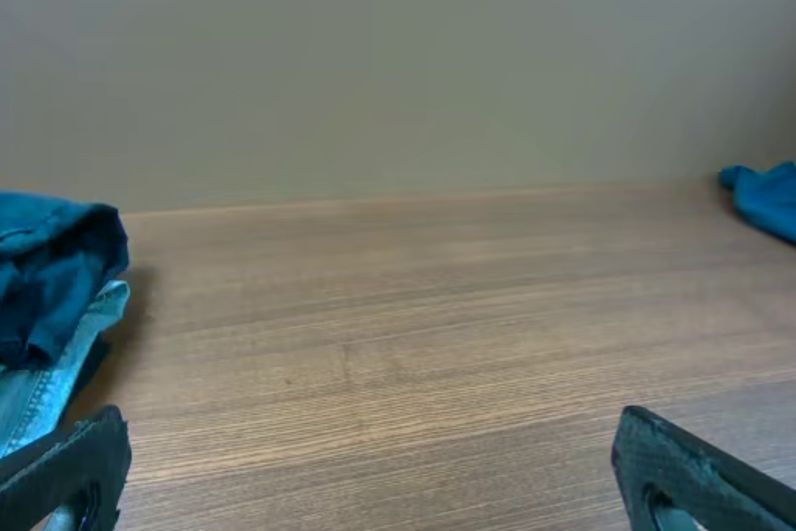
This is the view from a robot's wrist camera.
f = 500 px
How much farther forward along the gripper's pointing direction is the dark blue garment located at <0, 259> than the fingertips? 0.198 m.
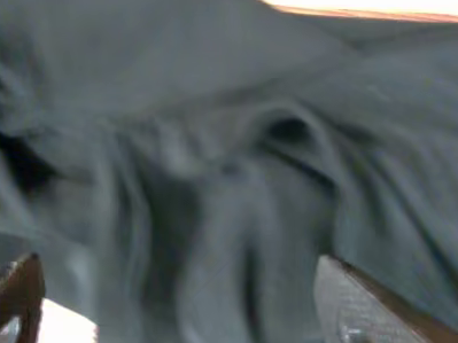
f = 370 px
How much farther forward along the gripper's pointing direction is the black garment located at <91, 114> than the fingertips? 0.121 m.
